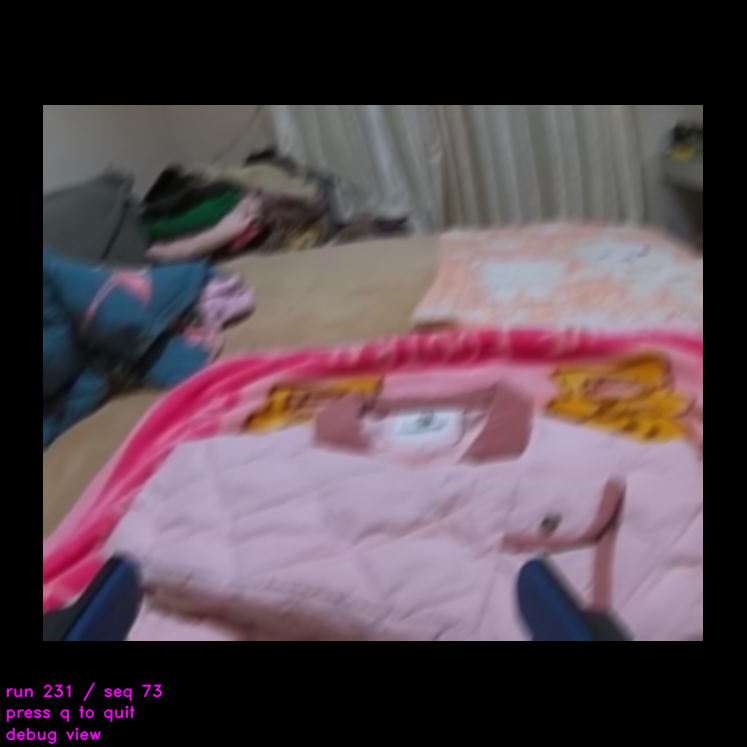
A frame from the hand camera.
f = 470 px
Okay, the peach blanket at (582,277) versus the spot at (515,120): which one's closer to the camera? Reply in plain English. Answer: Comparing how far the peach blanket at (582,277) and the spot at (515,120) are from the camera, the nearer is the peach blanket at (582,277).
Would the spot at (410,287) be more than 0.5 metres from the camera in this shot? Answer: yes
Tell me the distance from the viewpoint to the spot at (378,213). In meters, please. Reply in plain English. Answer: The distance from the camera to the spot at (378,213) is 2.49 metres.
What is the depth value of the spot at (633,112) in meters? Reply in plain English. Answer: The image puts the spot at (633,112) at a depth of 2.07 metres.
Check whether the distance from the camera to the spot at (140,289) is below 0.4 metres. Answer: no
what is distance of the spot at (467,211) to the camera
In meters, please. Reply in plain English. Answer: The camera depth at the spot at (467,211) is 2.50 metres.
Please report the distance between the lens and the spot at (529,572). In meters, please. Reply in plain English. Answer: The z-distance from the camera to the spot at (529,572) is 0.10 metres.
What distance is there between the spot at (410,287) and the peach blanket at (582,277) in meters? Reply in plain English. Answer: The segment joining the spot at (410,287) and the peach blanket at (582,277) has a length of 0.40 metres.
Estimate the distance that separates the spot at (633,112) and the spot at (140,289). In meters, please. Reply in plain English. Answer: Measured point to point, the spot at (633,112) and the spot at (140,289) are 2.71 metres apart.
